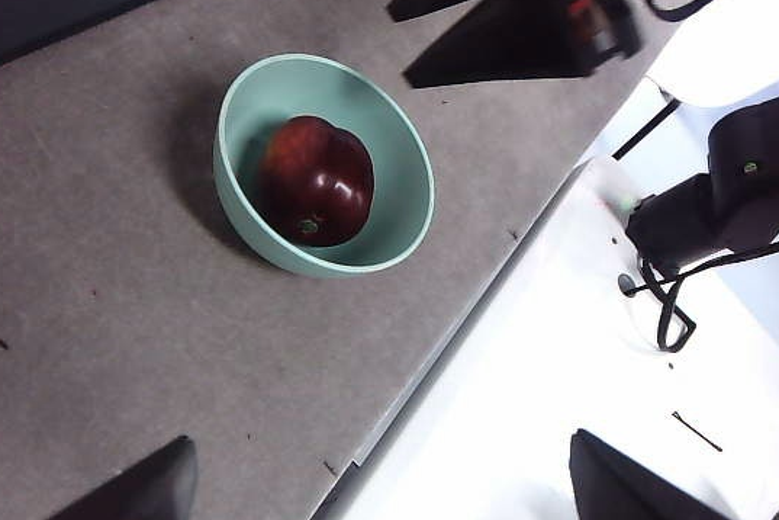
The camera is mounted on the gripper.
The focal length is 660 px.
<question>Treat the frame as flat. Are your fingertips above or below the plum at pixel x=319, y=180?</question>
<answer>below</answer>
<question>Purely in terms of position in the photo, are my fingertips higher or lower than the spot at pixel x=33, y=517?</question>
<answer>higher</answer>
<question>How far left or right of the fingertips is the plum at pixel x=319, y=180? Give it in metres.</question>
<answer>left: 0.033 m</answer>
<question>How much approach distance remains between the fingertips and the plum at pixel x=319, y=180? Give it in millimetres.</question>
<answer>215 mm</answer>
